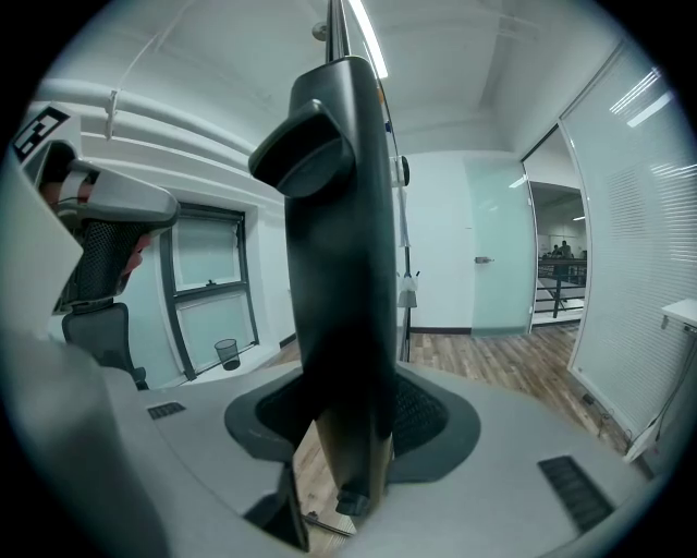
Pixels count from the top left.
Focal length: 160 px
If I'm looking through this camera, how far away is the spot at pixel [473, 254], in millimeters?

about 1796 millimeters

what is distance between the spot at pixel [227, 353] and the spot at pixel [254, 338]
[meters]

about 0.563 meters

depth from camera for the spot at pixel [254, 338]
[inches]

about 77.5 inches

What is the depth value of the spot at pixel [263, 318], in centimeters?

about 186.6 centimeters

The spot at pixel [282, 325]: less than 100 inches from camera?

yes

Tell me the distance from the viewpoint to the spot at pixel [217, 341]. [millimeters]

about 1516 millimeters

